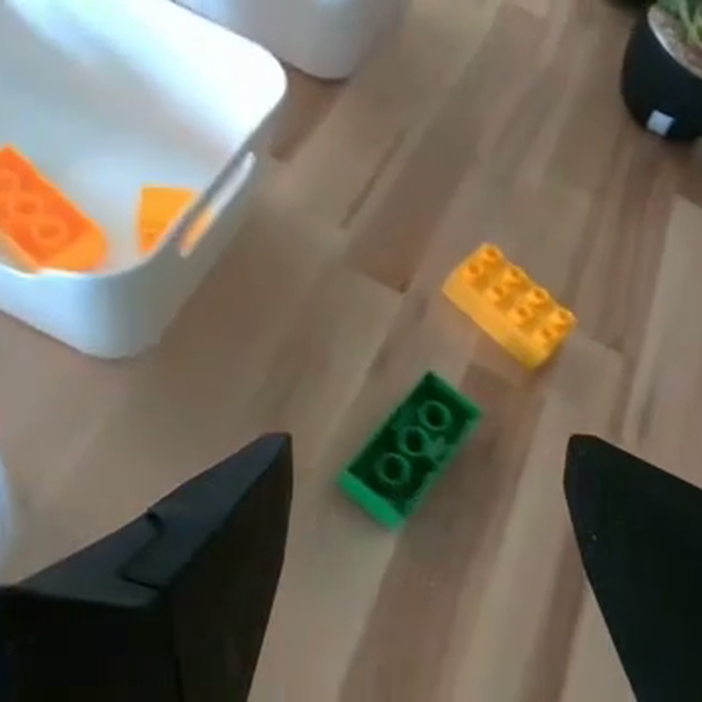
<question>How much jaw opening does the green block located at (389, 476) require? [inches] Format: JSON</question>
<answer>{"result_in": 1.3}</answer>
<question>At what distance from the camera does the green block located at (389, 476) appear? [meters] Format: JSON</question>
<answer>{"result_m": 0.268}</answer>
